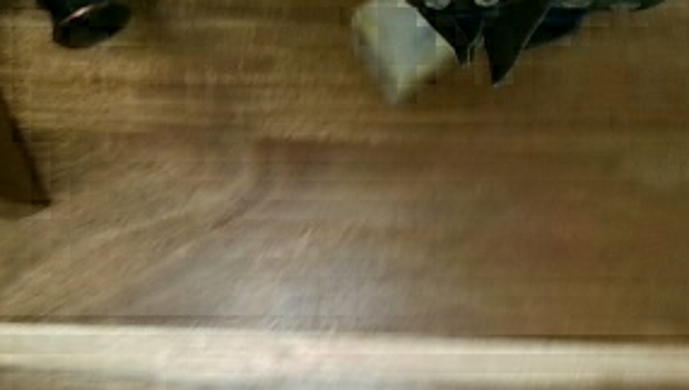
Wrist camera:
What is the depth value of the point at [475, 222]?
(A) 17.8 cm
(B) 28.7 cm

(B)

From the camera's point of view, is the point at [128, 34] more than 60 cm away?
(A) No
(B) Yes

(A)

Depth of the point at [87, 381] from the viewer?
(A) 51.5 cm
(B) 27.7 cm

(B)

